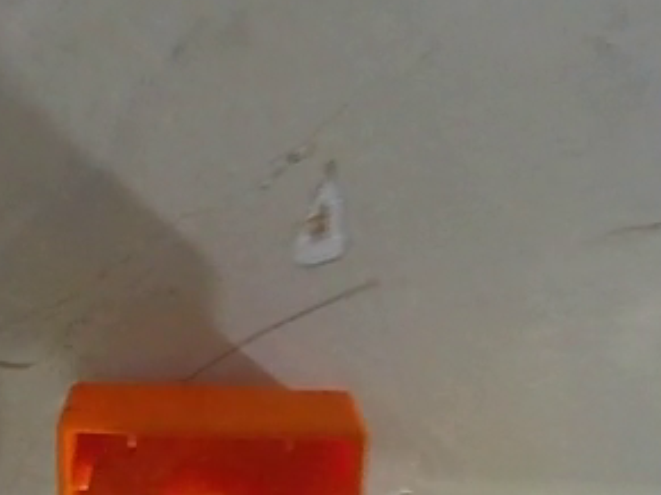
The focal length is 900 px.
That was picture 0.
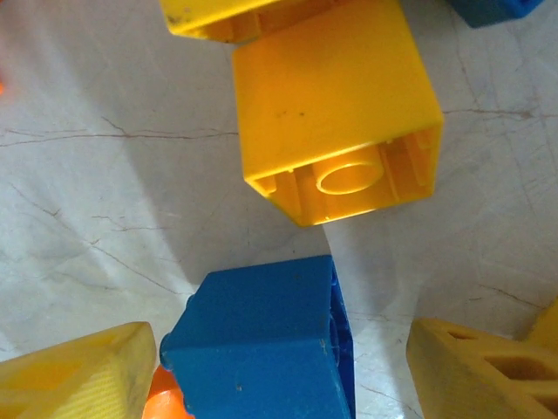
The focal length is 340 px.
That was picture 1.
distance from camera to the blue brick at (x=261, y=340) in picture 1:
0.07 meters
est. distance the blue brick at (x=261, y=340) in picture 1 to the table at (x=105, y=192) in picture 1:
0.06 meters
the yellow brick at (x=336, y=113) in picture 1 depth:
0.05 meters
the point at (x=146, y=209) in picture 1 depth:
0.10 meters
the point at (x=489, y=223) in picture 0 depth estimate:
0.10 meters
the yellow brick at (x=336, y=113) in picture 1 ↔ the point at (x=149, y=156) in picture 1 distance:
0.06 meters
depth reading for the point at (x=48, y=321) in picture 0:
0.10 meters
